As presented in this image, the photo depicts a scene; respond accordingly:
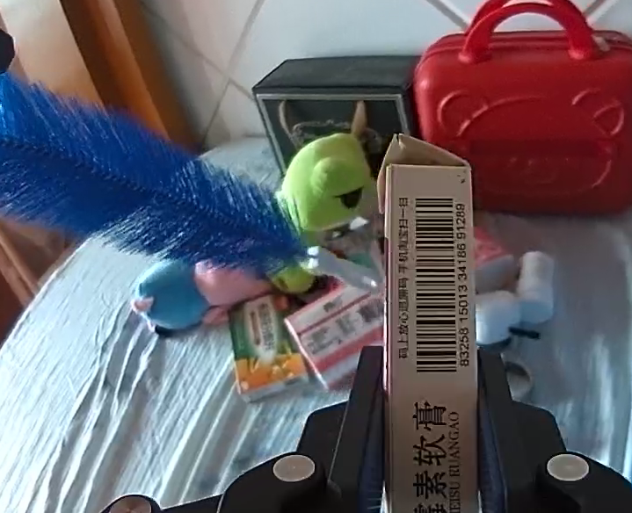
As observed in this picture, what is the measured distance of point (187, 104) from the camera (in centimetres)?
116.1

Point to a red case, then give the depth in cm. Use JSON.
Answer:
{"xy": [534, 141], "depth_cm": 61.9}

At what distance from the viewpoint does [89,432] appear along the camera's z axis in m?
0.666

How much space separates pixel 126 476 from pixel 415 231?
0.618 m

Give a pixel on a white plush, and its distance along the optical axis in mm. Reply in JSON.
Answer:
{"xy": [512, 299], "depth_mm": 557}

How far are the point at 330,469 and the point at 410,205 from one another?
0.055 metres

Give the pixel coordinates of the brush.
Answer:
[73,177]

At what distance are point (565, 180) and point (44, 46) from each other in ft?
3.466

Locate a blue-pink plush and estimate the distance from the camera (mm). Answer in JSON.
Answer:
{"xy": [187, 295], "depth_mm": 715}

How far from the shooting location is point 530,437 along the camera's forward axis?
0.273ft

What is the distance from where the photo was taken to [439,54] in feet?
2.052

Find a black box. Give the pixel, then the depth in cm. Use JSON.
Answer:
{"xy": [337, 102], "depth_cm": 77.4}

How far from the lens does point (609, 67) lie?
20.91 inches

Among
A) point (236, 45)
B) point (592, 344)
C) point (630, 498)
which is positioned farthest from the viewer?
point (236, 45)

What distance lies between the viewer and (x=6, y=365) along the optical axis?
82.2 cm

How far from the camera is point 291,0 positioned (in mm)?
853

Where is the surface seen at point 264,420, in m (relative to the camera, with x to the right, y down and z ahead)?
(-0.065, 0.187, 0.610)

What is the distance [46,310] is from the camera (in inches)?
35.38

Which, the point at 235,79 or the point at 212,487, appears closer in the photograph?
the point at 212,487

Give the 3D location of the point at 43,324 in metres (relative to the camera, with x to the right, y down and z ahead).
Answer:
(-0.484, 0.122, 0.871)

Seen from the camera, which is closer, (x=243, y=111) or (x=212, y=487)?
(x=212, y=487)

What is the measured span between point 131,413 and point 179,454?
0.365 ft

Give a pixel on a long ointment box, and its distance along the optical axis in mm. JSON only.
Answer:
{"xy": [429, 326], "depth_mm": 104}
